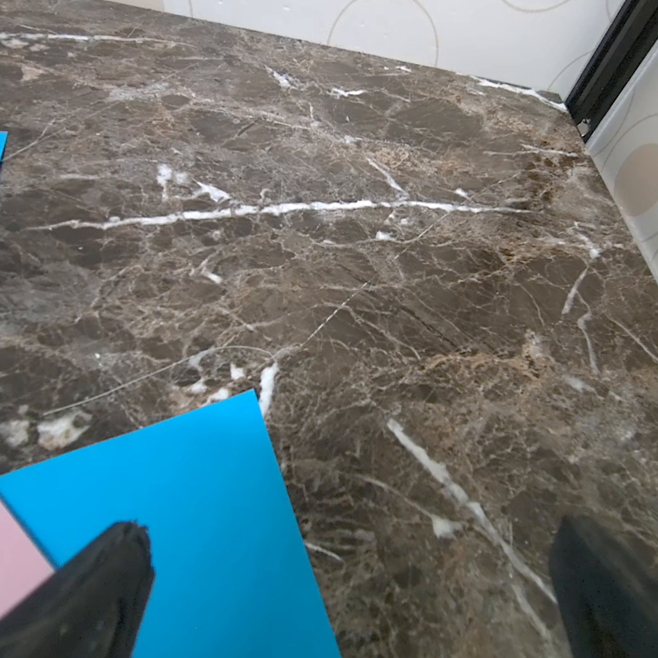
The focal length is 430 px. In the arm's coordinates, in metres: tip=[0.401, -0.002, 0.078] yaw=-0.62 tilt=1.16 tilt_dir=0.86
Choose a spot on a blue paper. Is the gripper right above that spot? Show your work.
Blue paper: at (189, 477)
Going straight down, the gripper lands at: (311, 588)
Offset right in the image ~ -0.047 m
Offset up in the image ~ 0.030 m
Image right, in the arm's axes = (cos(yaw), sin(yaw)) = (cos(-0.62), sin(-0.62)) = (0.814, -0.581)
Image up, in the arm's axes = (-sin(yaw), cos(yaw)) = (0.581, 0.814)
Move = offset right * image right + offset up * image up = -0.047 * (0.814, -0.581) + 0.030 * (0.581, 0.814) = (-0.021, 0.052) m
Goal = tip + move = (0.401, -0.002) + (-0.021, 0.052) = (0.380, 0.050) m
Distance to move = sqrt((-0.021)**2 + 0.052**2) = 0.056 m
Lined up (within 0.02 m)? 0.056 >= 0.02, so no
